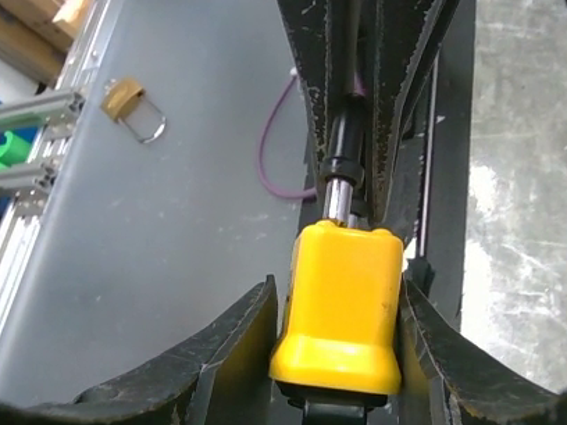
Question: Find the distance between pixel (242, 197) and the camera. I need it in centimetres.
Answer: 57.7 cm

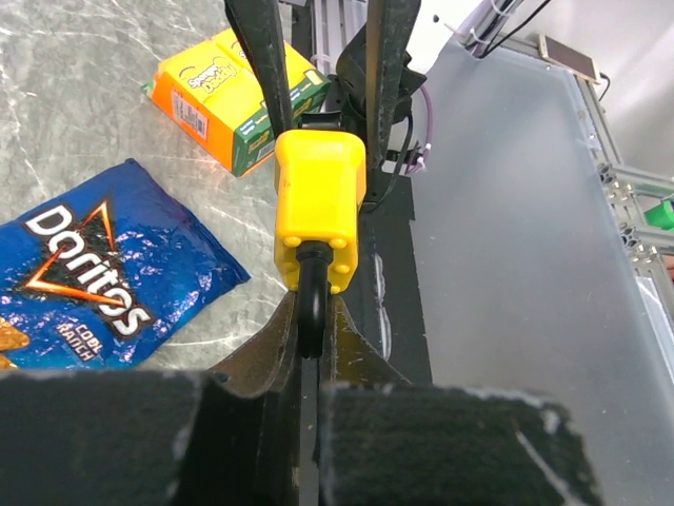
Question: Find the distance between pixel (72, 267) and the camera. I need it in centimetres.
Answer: 34.0 cm

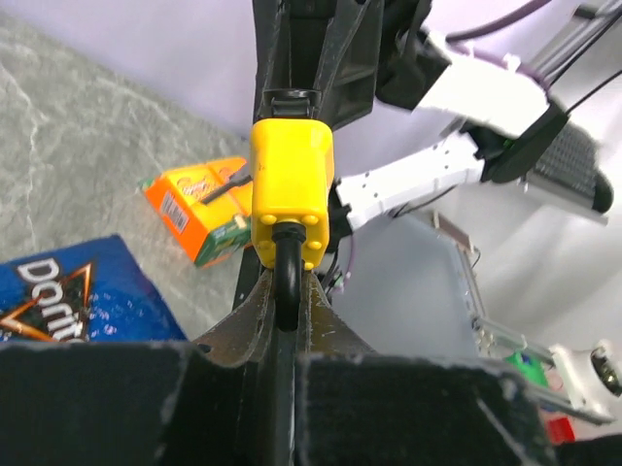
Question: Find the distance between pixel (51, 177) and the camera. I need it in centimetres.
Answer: 47.9 cm

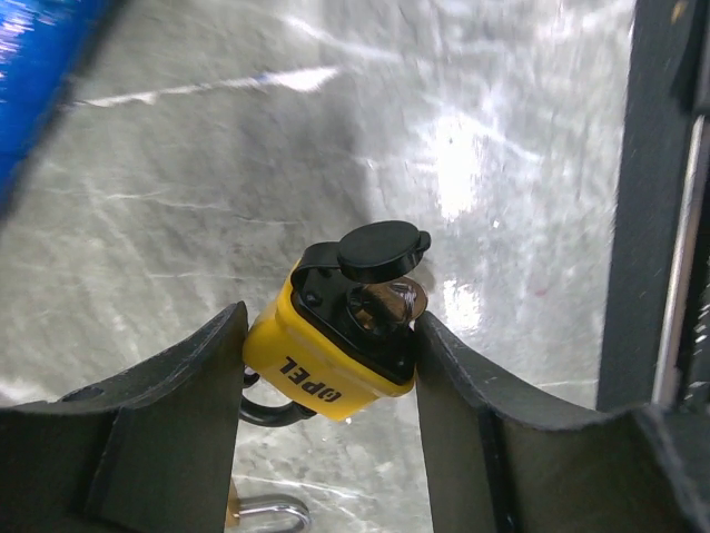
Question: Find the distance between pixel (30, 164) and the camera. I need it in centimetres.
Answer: 15.7 cm

